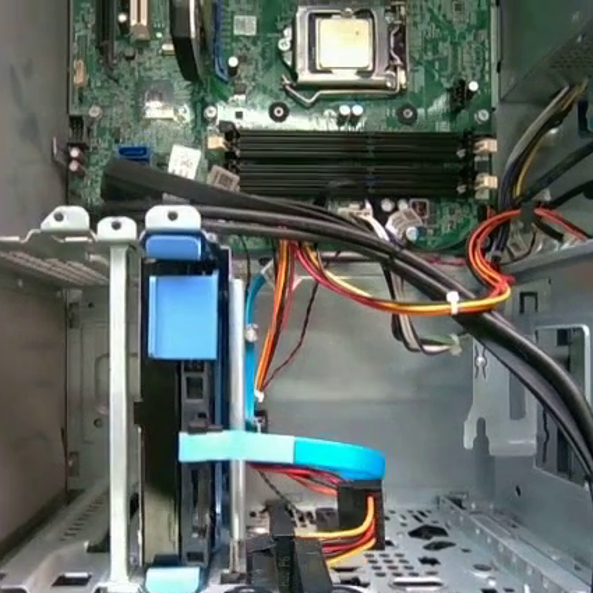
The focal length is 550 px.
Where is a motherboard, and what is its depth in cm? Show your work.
Location: (355, 105)
Edges: (71, 126), (491, 126)
Apparent size = 491 − 71 = 420 px
Physical size ≈ 24.2 cm
Distance from the camera = focal length × physical size ÷ apparent size = 550 × 24.2 ÷ 420 = 31.7 cm
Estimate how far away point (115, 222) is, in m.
0.175
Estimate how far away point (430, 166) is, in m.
0.317
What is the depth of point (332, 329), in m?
0.335
